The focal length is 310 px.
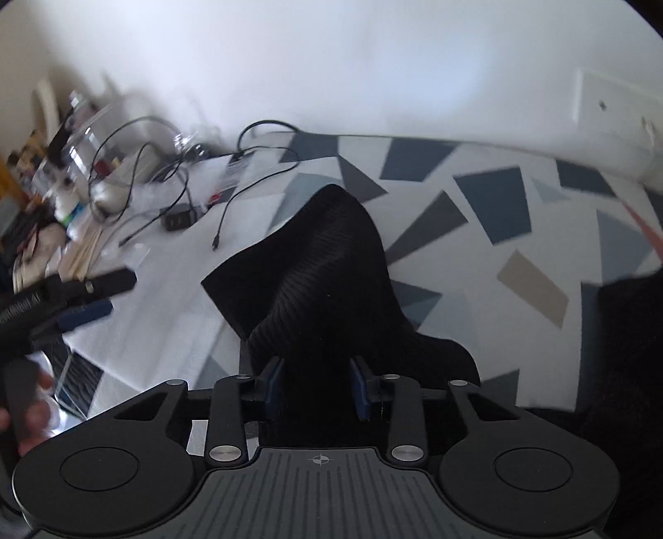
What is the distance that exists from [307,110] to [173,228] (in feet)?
0.971

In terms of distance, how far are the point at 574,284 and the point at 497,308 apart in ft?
0.316

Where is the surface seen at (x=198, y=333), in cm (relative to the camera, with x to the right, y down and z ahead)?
(-13.1, 5.0, 32.7)

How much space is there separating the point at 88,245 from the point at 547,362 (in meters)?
0.774

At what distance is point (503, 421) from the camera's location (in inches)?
2.61

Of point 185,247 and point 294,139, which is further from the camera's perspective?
point 294,139

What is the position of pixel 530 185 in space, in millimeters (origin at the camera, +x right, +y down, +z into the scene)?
(283, -137, 326)

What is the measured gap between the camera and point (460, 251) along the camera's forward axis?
0.292 m

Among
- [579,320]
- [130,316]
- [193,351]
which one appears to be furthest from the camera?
[130,316]

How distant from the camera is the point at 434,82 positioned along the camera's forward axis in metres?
0.344

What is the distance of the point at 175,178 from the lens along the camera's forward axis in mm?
561

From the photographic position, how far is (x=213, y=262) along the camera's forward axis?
385mm

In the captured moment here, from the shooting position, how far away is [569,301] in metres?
0.226

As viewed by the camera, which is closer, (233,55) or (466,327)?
(466,327)

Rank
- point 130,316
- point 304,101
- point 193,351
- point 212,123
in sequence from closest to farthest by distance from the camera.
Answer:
point 193,351, point 130,316, point 304,101, point 212,123

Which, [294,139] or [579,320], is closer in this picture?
[579,320]

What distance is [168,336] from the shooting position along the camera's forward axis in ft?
1.112

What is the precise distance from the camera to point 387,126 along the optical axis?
17.29 inches

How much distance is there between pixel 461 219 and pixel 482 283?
8.8cm

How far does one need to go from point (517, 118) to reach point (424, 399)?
450 millimetres

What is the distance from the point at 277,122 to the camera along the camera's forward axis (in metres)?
0.499

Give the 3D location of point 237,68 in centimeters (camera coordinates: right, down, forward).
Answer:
(-13.2, -36.7, 41.3)

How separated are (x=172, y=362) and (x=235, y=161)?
37.0cm
